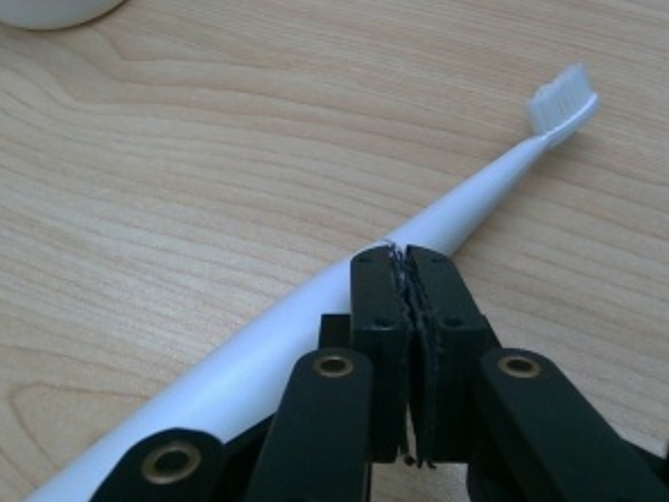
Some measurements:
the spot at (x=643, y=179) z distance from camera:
14 cm
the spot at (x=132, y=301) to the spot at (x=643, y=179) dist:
15 cm
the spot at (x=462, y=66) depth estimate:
17 cm
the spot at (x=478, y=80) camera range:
17 cm
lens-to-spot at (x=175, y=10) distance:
21 cm
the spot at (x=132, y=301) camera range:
14 cm
